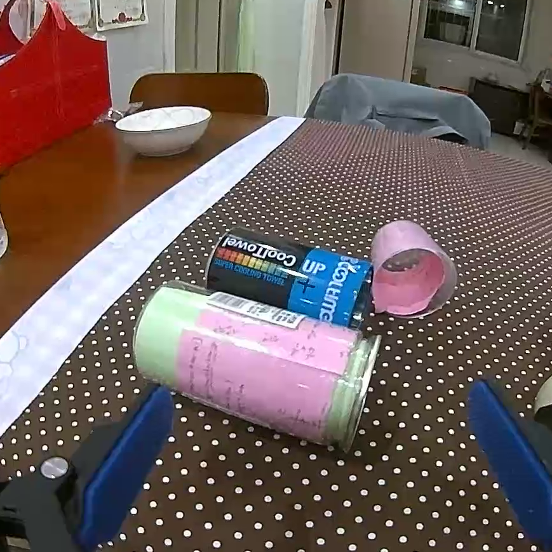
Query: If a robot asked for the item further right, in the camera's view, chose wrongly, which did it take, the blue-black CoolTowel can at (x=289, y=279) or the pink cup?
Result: The blue-black CoolTowel can.
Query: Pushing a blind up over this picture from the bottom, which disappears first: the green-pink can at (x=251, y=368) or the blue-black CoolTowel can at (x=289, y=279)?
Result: The green-pink can.
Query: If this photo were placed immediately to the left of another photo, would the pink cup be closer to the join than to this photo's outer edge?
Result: Yes.
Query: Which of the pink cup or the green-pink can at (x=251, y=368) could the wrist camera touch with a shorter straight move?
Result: The green-pink can.
